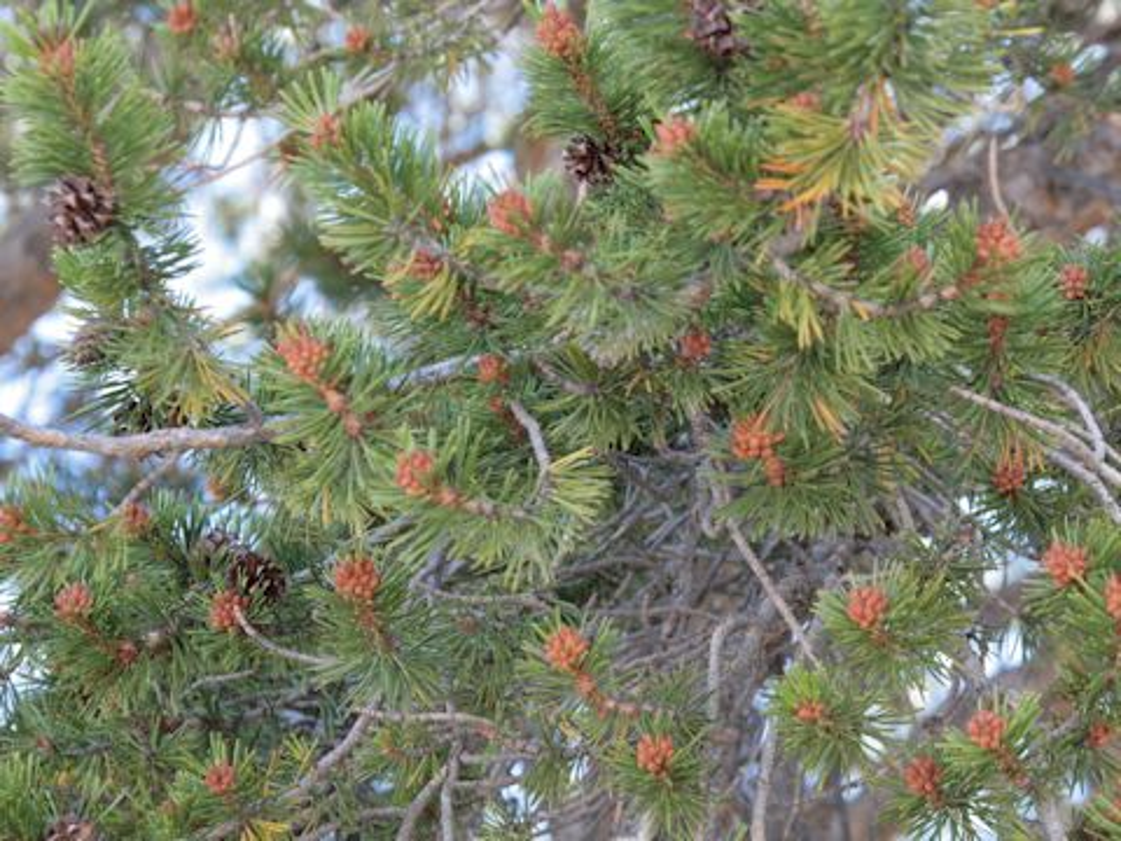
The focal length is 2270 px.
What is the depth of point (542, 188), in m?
1.124
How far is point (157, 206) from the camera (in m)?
1.149
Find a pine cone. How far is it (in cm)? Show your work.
Location: (244, 566)
Opposite edges: (204, 536), (283, 594)
Size in the image = sqrt((283 - 204)**2 + (594 - 536)**2) = 98 px
Physical size ~ 5.7 cm
Depth = focal length * physical size / size in the image = 2270 * 5.7 / 98 = 132.0 cm
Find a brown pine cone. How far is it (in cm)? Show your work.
Location: (80, 209)
Opposite edges: (75, 244), (85, 176)
Size in the image = sqrt((85 - 75)**2 + (244 - 176)**2) = 69 px
Physical size ~ 3.4 cm
Depth = focal length * physical size / size in the image = 2270 * 3.4 / 69 = 111.9 cm
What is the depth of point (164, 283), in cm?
117.9
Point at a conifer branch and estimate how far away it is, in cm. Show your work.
Location: (855, 302)
Opposite edges: (778, 276), (954, 300)
Size in the image = sqrt((954 - 778)**2 + (300 - 276)**2) = 178 px
Physical size ~ 8.7 cm
Depth = focal length * physical size / size in the image = 2270 * 8.7 / 178 = 110.9 cm
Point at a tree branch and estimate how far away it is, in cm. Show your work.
Location: (279, 648)
Opposite edges: (234, 615), (337, 664)
Size in the image = sqrt((337 - 234)**2 + (664 - 615)**2) = 114 px
Physical size ~ 6.3 cm
Depth = focal length * physical size / size in the image = 2270 * 6.3 / 114 = 125.4 cm
